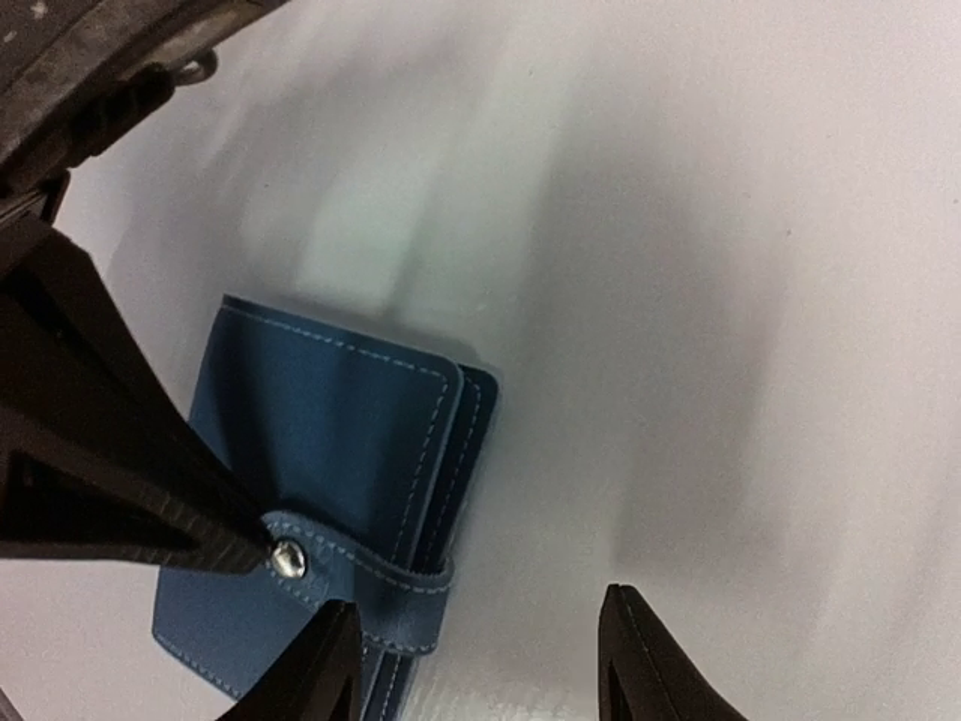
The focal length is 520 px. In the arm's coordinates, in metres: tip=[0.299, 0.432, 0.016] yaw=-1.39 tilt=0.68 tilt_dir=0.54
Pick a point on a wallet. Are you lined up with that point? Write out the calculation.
Wallet: pixel (352, 434)
Going straight down, the gripper lands at: (490, 596)
Offset right in the image ≈ -0.025 m
Offset up in the image ≈ 0.039 m
Image right, in the arm's axes = (cos(yaw), sin(yaw)) = (cos(-1.39), sin(-1.39)) = (0.180, -0.984)
Image up, in the arm's axes = (-sin(yaw), cos(yaw)) = (0.984, 0.180)
Move = offset right × image right + offset up × image up = -0.025 × (0.180, -0.984) + 0.039 × (0.984, 0.180) = (0.034, 0.032) m
Target = tip + move = (0.299, 0.432) + (0.034, 0.032) = (0.333, 0.464) m
Length of the move = √(0.034² + 0.032²) = 0.047 m
Lined up (within 0.02 m)? 0.047 ≥ 0.02, so no
